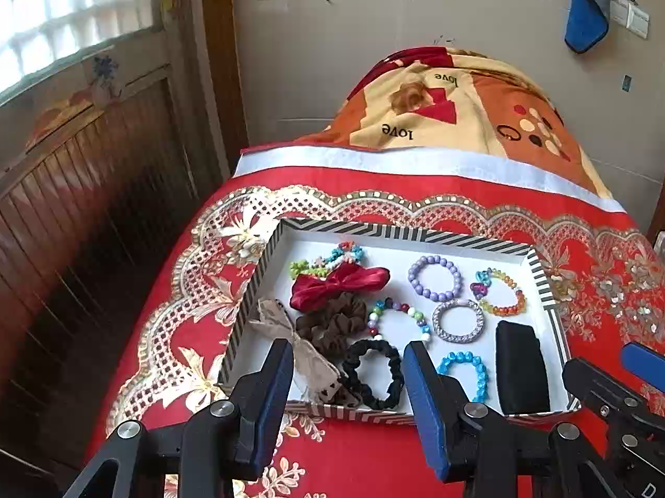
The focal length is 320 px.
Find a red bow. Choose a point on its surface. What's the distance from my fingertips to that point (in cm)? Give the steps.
Where the fingertips would meet: at (345, 357), depth ≈ 13.1 cm
Red bow: at (338, 286), depth ≈ 33.1 cm
Ahead = object depth - fingertip depth = 33.1 - 13.1 = 20.0 cm
Right of the fingertips ≈ -0.8 cm
Down from the fingertips ≈ -2.2 cm
Straight-line distance = √(ahead² + right² + down²) = √(20.0² + (-0.8)² + (-2.2)²) = 20.1 cm
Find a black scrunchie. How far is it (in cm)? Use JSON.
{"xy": [370, 381], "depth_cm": 28.7}
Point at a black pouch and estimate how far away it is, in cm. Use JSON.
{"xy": [522, 374], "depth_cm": 25.8}
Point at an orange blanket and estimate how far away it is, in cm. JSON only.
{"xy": [455, 105], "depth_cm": 50.1}
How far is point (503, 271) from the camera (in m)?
0.383
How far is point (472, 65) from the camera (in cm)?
56.3
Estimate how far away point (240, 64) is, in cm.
63.5
